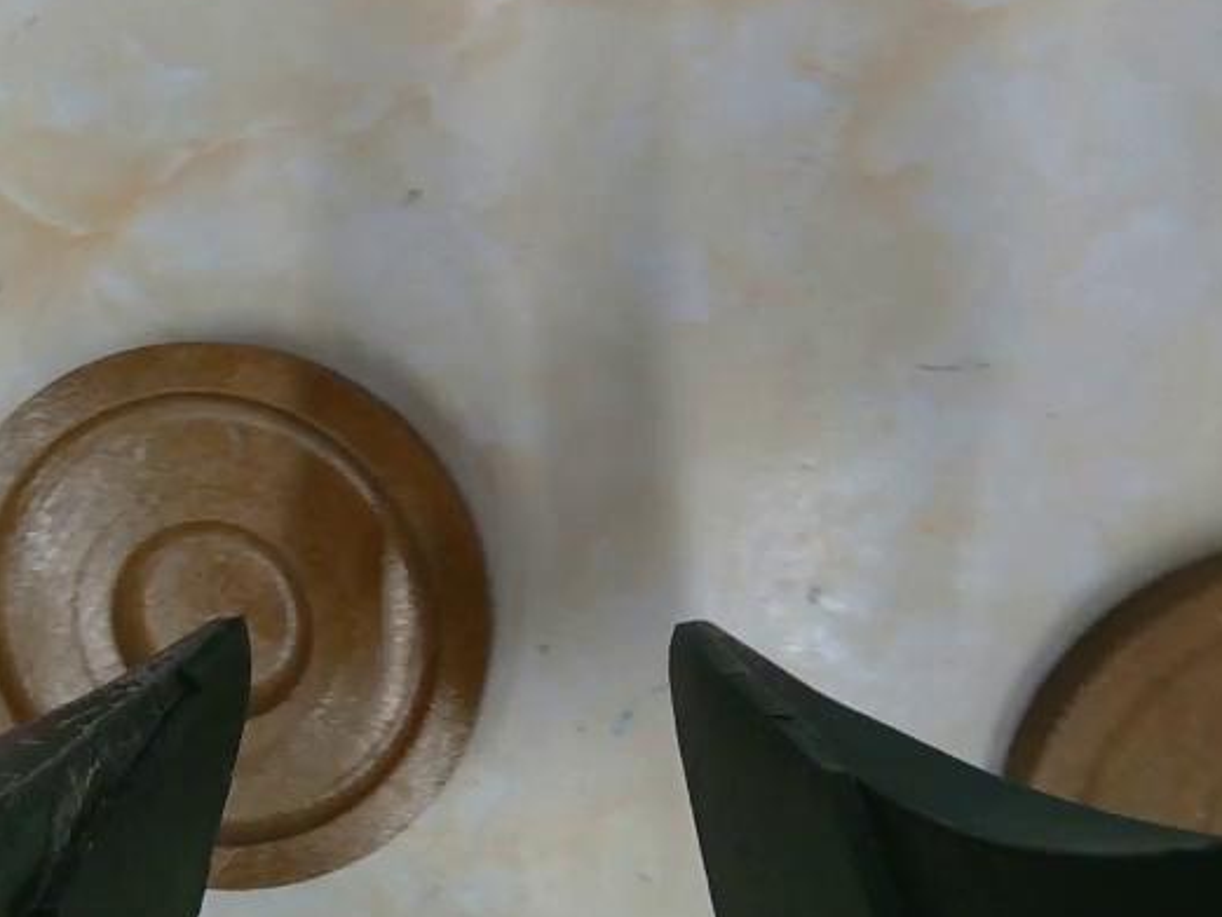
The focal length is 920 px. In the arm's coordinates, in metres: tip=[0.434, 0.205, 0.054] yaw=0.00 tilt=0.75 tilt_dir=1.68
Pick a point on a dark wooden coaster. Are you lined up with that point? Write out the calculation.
Dark wooden coaster: at (1127, 730)
Spot straight below the gripper: (476, 588)
Gap right in the picture ≈ 0.121 m
Gap up in the picture ≈ -0.022 m
Picture right, in the arm's axes = (cos(yaw), sin(yaw)) = (cos(0.00), sin(0.00)) = (1.000, 0.000)
Picture up, in the arm's axes = (-sin(yaw), cos(yaw)) = (0.000, 1.000)
Move = gap right × picture right + gap up × picture up = 0.121 × (1.000, 0.000) + (-0.022) × (0.000, 1.000) = (0.121, -0.022) m
Goal = tip + move = (0.434, 0.205) + (0.121, -0.022) = (0.555, 0.183) m
Distance to move = √(0.121² + (-0.022)²) = 0.123 m
Lined up (within 0.02 m)? 0.123 ≥ 0.02, so no
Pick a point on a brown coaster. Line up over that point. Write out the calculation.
Brown coaster: at (172, 488)
Spot straight below the gripper: (476, 588)
Gap right in the picture ≈ -0.059 m
Gap up in the picture ≈ 0.019 m
Picture right, in the arm's axes = (cos(yaw), sin(yaw)) = (cos(0.00), sin(0.00)) = (1.000, 0.000)
Picture up, in the arm's axes = (-sin(yaw), cos(yaw)) = (0.000, 1.000)
Move = gap right × picture right + gap up × picture up = -0.059 × (1.000, 0.000) + 0.019 × (0.000, 1.000) = (-0.059, 0.019) m
Goal = tip + move = (0.434, 0.205) + (-0.059, 0.019) = (0.375, 0.224) m
Distance to move = √((-0.059)² + 0.019²) = 0.062 m
Lined up before the move (within 0.02 m)? 0.062 ≥ 0.02, so no
